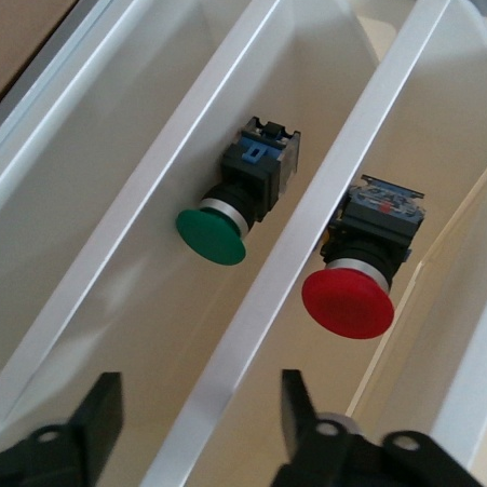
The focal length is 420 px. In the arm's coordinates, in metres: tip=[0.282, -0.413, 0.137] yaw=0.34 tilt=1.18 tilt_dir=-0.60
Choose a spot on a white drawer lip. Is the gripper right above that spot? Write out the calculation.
White drawer lip: at (237, 325)
Where the gripper would land: (106, 323)
Offset right in the picture ≈ 0.016 m
Offset up in the picture ≈ 0.038 m
Picture right, in the arm's axes = (cos(yaw), sin(yaw)) = (cos(0.34), sin(0.34)) = (0.943, 0.333)
Picture up, in the arm's axes = (-sin(yaw), cos(yaw)) = (-0.333, 0.943)
Move = offset right × picture right + offset up × picture up = 0.016 × (0.943, 0.333) + 0.038 × (-0.333, 0.943) = (0.002, 0.041) m
Target = tip + move = (0.282, -0.413) + (0.002, 0.041) = (0.284, -0.372) m
Distance to move = √(0.002² + 0.041²) = 0.041 m
Lined up (within 0.02 m)? 0.041 ≥ 0.02, so no
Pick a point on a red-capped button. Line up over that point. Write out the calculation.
Red-capped button: at (347, 305)
Where the gripper would land: (106, 323)
Offset right in the picture ≈ 0.061 m
Offset up in the picture ≈ 0.008 m
Picture right, in the arm's axes = (cos(yaw), sin(yaw)) = (cos(0.34), sin(0.34)) = (0.943, 0.333)
Picture up, in the arm's axes = (-sin(yaw), cos(yaw)) = (-0.333, 0.943)
Move = offset right × picture right + offset up × picture up = 0.061 × (0.943, 0.333) + 0.008 × (-0.333, 0.943) = (0.055, 0.028) m
Target = tip + move = (0.282, -0.413) + (0.055, 0.028) = (0.337, -0.385) m
Distance to move = √(0.055² + 0.028²) = 0.062 m
Lined up to begin with (within 0.02 m)? 0.062 ≥ 0.02, so no
